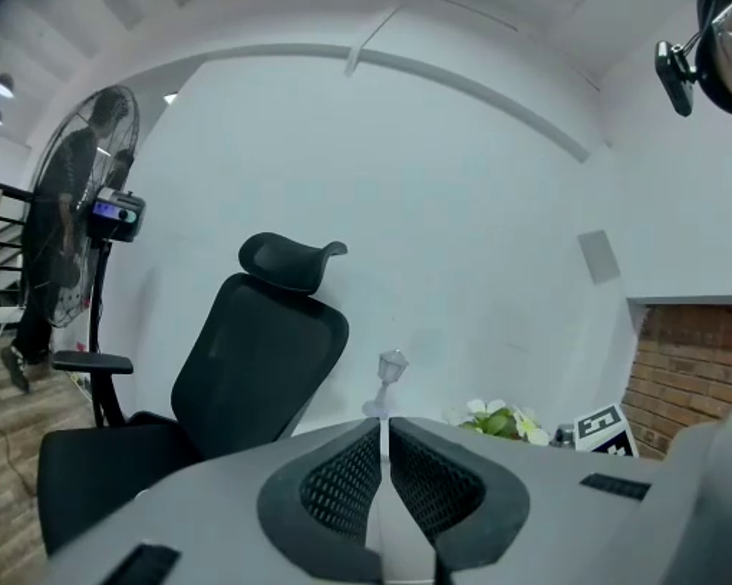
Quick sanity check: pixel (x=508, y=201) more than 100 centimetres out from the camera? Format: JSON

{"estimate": false}

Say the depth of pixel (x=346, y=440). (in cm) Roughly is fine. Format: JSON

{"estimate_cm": 8}

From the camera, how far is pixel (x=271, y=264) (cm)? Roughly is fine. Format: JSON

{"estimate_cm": 56}

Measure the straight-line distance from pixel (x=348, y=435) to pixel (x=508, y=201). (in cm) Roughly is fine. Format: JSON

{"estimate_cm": 95}

